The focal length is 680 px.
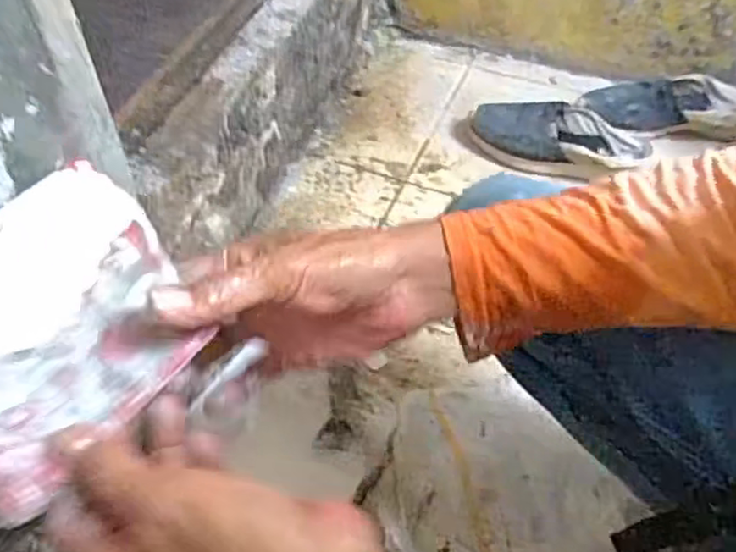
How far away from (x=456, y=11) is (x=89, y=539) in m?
1.040

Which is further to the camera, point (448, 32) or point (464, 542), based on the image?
point (448, 32)

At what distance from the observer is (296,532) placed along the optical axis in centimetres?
26.2

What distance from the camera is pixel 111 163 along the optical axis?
0.593 metres

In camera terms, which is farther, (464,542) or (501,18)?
(501,18)

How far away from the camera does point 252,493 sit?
0.271m

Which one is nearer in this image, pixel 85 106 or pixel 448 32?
pixel 85 106

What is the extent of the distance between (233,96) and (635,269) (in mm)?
540

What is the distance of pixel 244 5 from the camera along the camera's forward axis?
0.944m

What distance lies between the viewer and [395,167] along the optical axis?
99.4 cm

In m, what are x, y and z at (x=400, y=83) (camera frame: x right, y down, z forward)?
(0.051, -0.315, 1.114)

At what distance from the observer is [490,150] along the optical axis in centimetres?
97.4

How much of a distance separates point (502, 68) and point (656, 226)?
2.742 ft

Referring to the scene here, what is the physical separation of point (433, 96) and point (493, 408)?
1.844 ft

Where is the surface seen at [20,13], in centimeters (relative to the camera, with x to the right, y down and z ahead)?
(-24.2, -18.3, 45.9)

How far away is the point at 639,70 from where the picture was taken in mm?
1091

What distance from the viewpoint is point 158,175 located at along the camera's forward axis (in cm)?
69.8

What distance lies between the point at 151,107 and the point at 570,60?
2.250 feet

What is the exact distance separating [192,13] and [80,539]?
2.670 ft

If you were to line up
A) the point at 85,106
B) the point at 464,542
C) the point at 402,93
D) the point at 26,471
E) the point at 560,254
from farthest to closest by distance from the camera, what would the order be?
the point at 402,93
the point at 464,542
the point at 85,106
the point at 560,254
the point at 26,471

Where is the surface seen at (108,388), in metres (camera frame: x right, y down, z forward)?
(-0.129, 0.056, 0.331)

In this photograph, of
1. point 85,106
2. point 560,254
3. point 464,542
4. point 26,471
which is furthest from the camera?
point 464,542

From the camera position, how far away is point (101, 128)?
0.572 m
